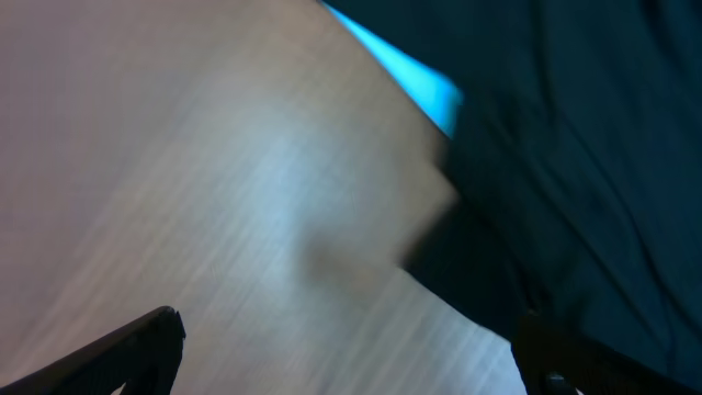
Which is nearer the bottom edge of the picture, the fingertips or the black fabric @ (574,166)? the fingertips
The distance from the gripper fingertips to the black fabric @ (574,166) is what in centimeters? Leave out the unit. 18.2
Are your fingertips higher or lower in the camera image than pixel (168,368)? higher
